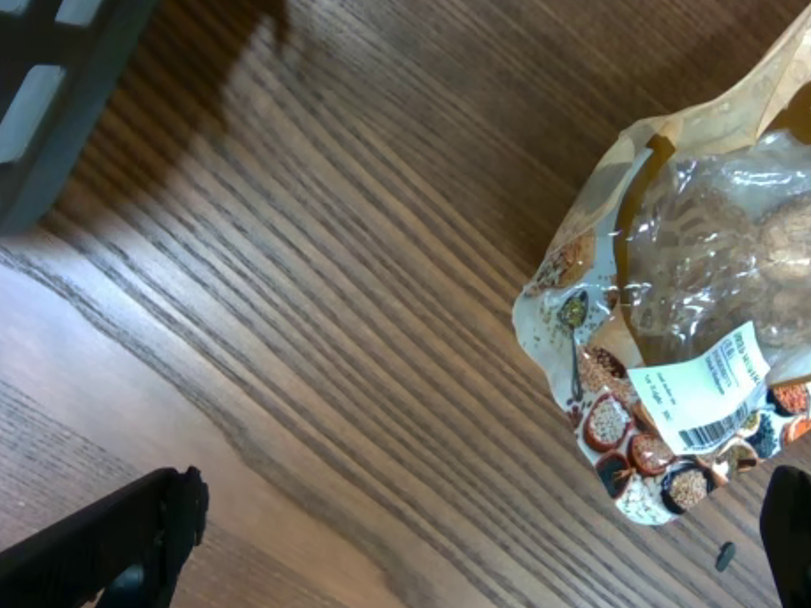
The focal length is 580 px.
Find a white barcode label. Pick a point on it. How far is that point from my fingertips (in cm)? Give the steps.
Where the fingertips would meet: pixel (473, 499), depth ≈ 9.5 cm
White barcode label: pixel (702, 393), depth ≈ 17.4 cm
Ahead = object depth - fingertip depth = 17.4 - 9.5 = 7.9 cm
Right of the fingertips ≈ 6.9 cm
Down from the fingertips ≈ -0.4 cm
Straight-line distance = sqrt(ahead^2 + right^2 + down^2) = sqrt(7.9^2 + 6.9^2 + (-0.4)^2) = 10.5 cm
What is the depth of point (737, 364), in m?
0.172
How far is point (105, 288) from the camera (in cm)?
19.2
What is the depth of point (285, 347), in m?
0.199
